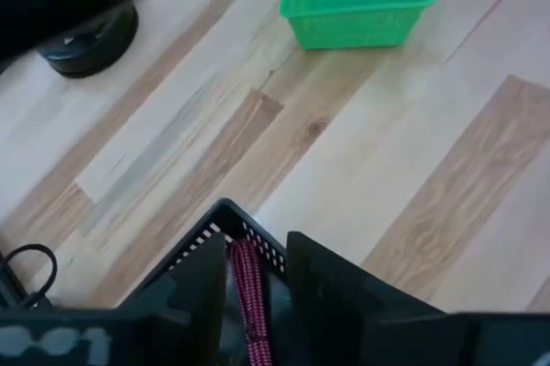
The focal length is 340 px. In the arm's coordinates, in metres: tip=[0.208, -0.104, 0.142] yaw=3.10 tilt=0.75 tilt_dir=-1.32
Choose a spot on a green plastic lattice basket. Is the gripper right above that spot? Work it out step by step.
Green plastic lattice basket: pixel (333, 24)
Going straight down, the gripper lands at: (296, 286)
Offset right in the image ≈ 0.048 m
Offset up in the image ≈ 0.204 m
Image right, in the arm's axes = (cos(yaw), sin(yaw)) = (cos(3.10), sin(3.10)) = (-0.999, 0.042)
Image up, in the arm's axes = (-sin(yaw), cos(yaw)) = (-0.042, -0.999)
Move = offset right · image right + offset up · image up = 0.048 · (-0.999, 0.042) + 0.204 · (-0.042, -0.999) = (-0.057, -0.202) m
New position = tip + move = (0.208, -0.104) + (-0.057, -0.202) = (0.151, -0.306) m
Distance to move = √((-0.057)² + (-0.202)²) = 0.210 m
Lined up (within 0.02 m)? 0.210 ≥ 0.02, so no
